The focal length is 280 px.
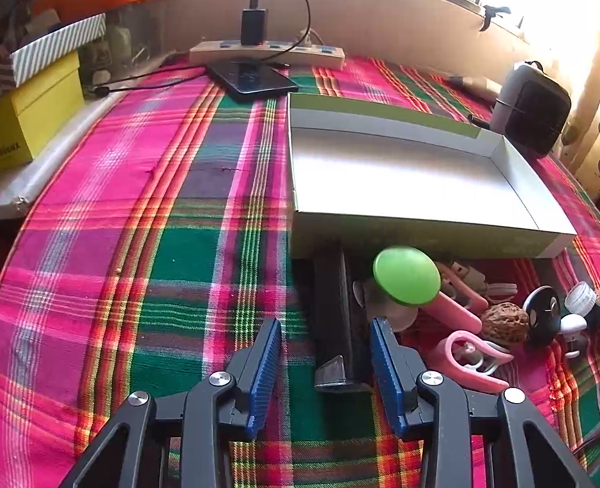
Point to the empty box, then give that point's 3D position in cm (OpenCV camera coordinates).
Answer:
(408, 181), at (8.6, -5.1, 20.9)

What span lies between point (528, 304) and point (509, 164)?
0.190 m

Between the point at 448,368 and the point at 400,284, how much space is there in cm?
4.7

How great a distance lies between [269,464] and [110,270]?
0.132 m

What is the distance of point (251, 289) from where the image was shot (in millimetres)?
141

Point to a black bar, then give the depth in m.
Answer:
(337, 313), 0.117 m

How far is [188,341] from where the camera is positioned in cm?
12.0

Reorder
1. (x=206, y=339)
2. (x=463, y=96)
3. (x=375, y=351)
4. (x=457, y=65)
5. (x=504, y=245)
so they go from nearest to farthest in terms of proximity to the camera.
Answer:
(x=375, y=351) < (x=206, y=339) < (x=504, y=245) < (x=463, y=96) < (x=457, y=65)

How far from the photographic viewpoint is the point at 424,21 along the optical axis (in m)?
0.422

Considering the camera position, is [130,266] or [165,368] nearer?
[165,368]

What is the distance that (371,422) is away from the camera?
0.340 ft

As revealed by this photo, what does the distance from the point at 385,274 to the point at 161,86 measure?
35.4cm

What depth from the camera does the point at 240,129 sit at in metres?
0.235

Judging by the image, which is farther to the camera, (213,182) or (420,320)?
(213,182)

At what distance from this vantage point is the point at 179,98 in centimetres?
27.5

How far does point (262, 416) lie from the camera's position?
0.075m

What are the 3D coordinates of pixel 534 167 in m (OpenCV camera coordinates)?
(0.336, -0.117, 0.292)

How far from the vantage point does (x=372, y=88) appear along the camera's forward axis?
331 mm

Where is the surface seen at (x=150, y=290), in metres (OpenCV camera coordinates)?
(-0.080, 0.024, 0.134)
